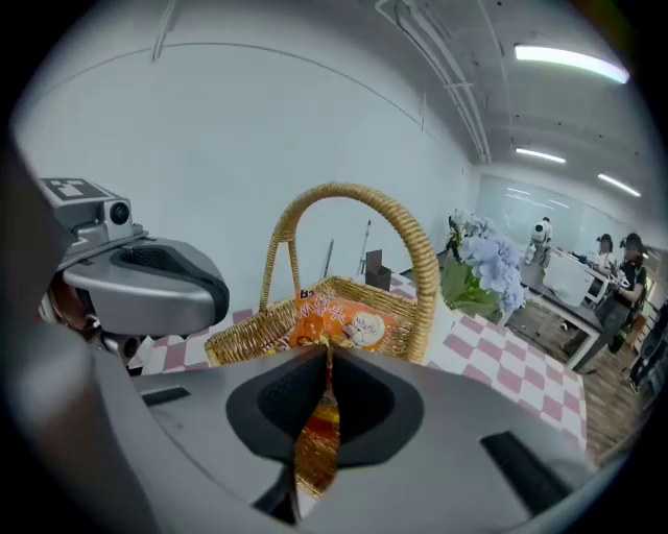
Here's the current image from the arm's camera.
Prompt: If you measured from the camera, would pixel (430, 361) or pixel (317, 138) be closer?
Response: pixel (430, 361)

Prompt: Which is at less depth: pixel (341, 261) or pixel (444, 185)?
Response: pixel (341, 261)

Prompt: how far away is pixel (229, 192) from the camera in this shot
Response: 2.4ft

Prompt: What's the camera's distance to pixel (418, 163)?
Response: 5.1ft

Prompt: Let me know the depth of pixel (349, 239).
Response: 4.5ft

